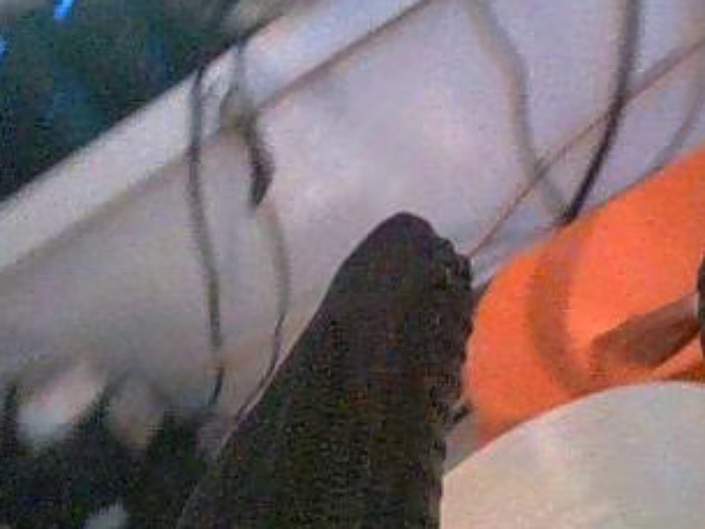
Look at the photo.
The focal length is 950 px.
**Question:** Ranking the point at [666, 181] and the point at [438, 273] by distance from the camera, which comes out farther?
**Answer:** the point at [666, 181]

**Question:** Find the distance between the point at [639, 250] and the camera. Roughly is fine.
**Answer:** 455 millimetres

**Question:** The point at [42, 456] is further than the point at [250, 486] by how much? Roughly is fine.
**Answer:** 516 millimetres

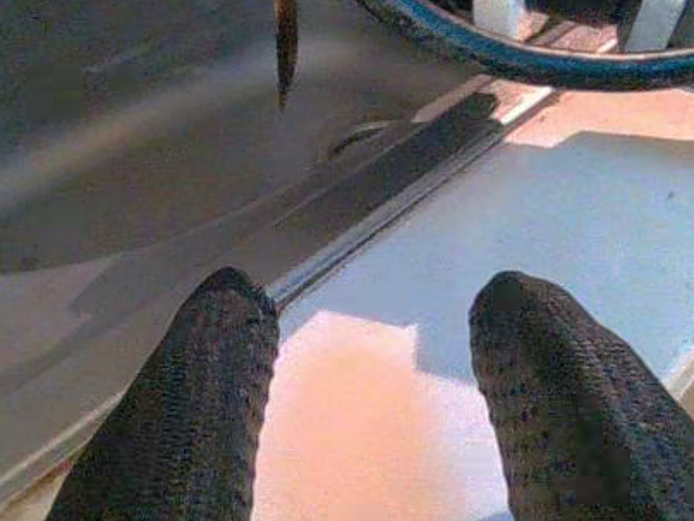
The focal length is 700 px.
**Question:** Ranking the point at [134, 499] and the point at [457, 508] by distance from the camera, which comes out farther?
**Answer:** the point at [457, 508]

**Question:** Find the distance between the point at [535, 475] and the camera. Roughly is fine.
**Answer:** 77 millimetres

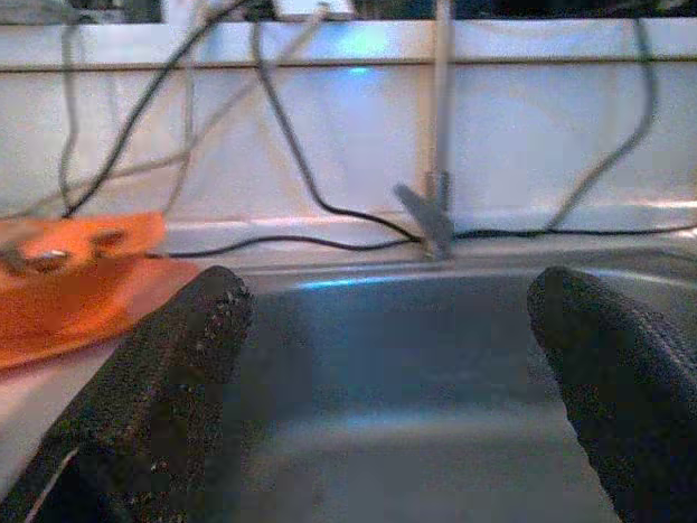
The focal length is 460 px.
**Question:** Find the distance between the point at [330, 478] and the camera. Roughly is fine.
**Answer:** 423 millimetres

